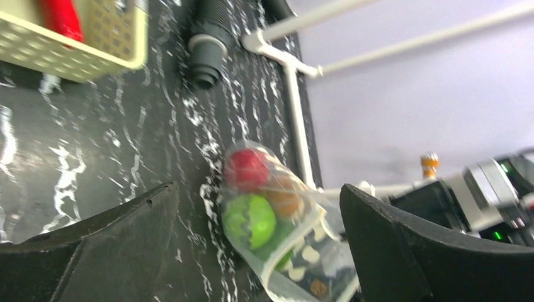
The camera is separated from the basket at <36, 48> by 0.208 meters.
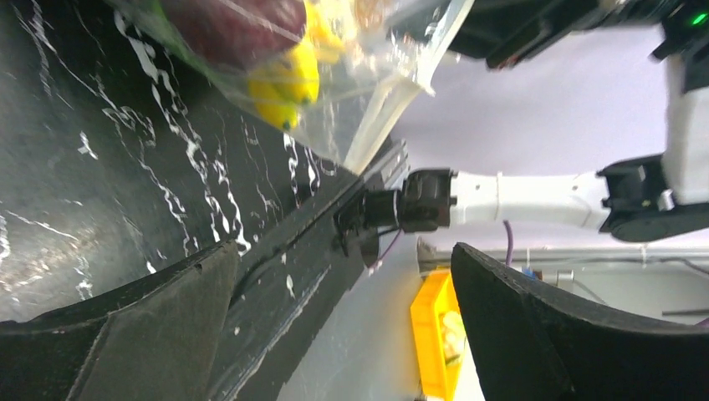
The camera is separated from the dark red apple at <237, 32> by 0.189 meters.
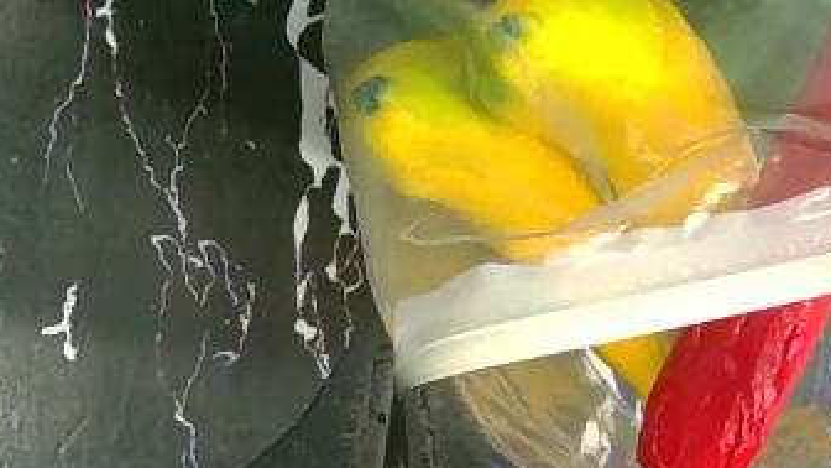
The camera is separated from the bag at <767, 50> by 0.157 meters.
